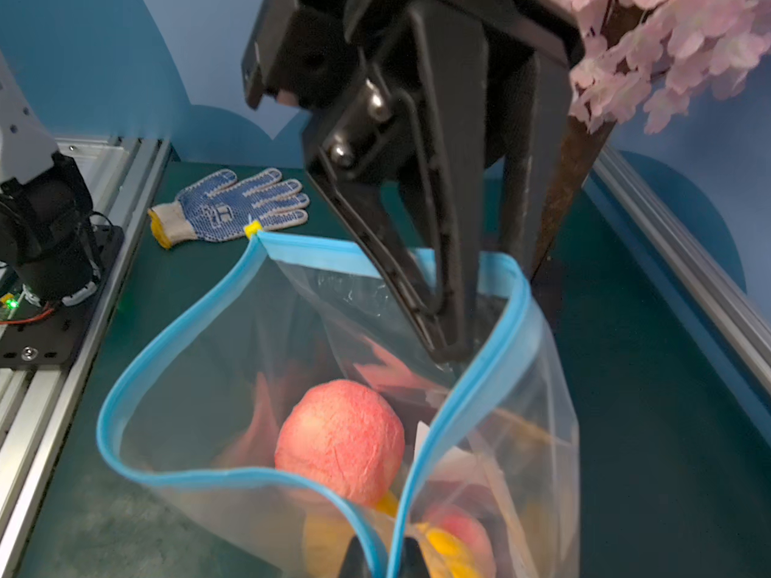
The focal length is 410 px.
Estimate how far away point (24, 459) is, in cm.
35.7
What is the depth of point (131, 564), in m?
0.32
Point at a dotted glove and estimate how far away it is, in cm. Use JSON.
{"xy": [210, 212], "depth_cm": 59.7}
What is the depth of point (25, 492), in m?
0.34
